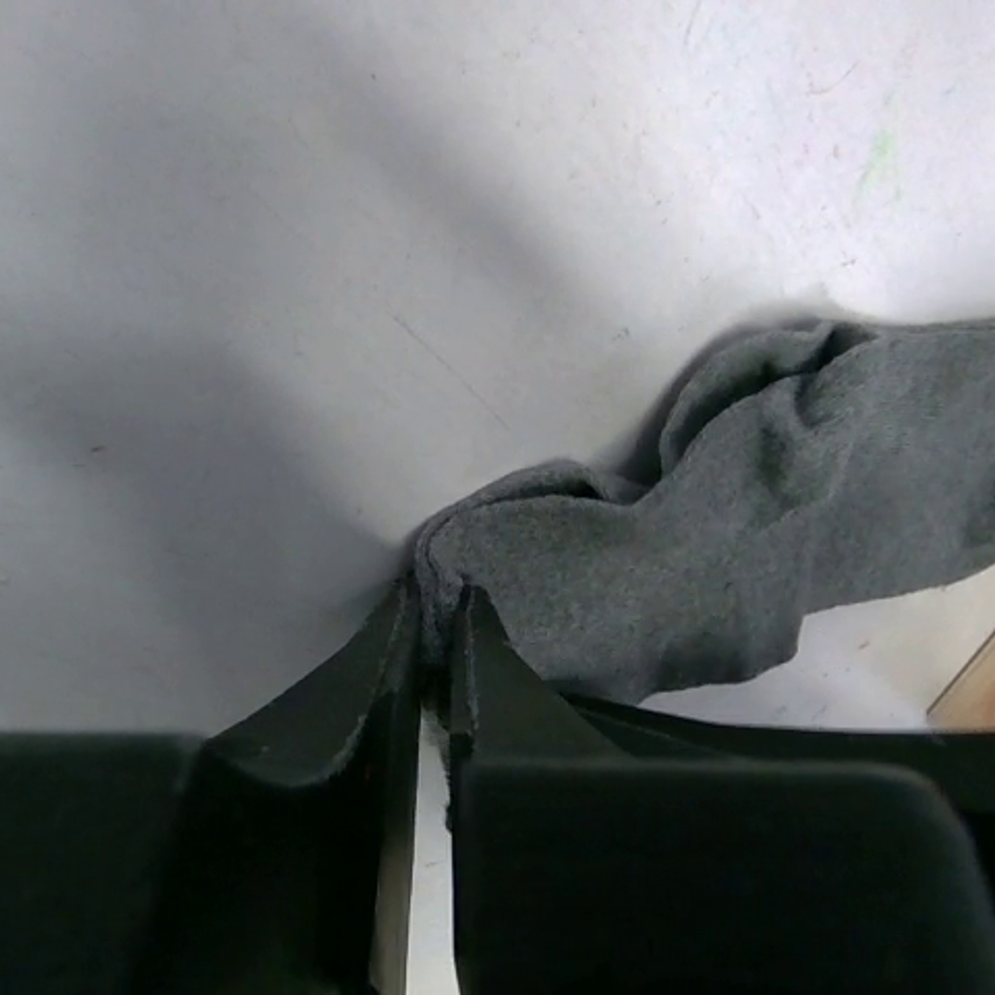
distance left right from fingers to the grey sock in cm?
9.7 right
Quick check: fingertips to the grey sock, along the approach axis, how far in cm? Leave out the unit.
5.4
